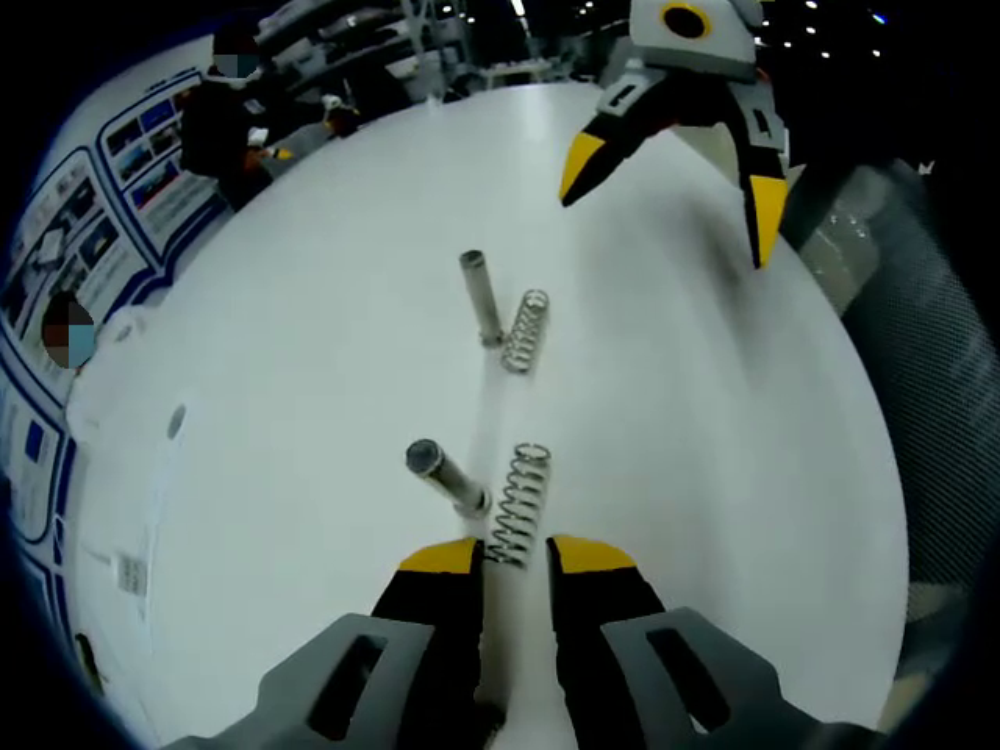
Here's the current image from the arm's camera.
- depth from camera for the metal pin at 474,261
- about 140 mm
- How wide does the hand have to open to take the spring at 511,535?
- about 17 mm
- what's the real distance the metal pin at 474,261 to the spring at 511,535
- about 119 mm
